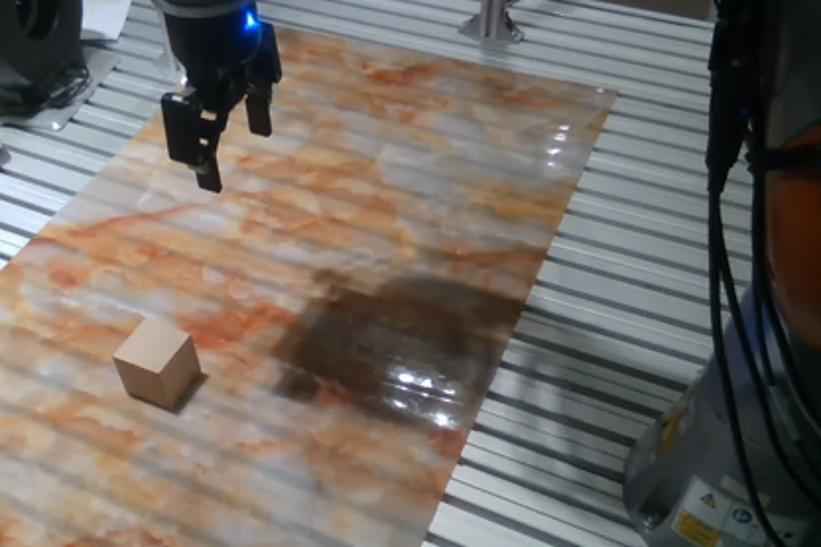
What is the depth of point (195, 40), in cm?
71.0
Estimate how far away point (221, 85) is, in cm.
75.3
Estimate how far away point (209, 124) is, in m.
0.762
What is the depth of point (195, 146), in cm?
74.5
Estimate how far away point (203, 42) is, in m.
0.709
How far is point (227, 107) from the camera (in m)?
0.761
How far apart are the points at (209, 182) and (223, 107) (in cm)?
6.9
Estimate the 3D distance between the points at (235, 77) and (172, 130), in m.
0.075
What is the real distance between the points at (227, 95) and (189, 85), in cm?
3.2
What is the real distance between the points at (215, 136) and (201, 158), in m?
0.025
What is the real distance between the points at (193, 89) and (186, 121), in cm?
2.8
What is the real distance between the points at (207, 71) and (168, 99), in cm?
3.9
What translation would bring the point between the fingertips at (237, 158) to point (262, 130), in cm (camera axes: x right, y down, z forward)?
2.1, -3.0, 2.1
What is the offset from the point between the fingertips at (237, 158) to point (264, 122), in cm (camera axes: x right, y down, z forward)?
2.4, -3.6, 1.3
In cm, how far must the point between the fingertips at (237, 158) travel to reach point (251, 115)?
4.7
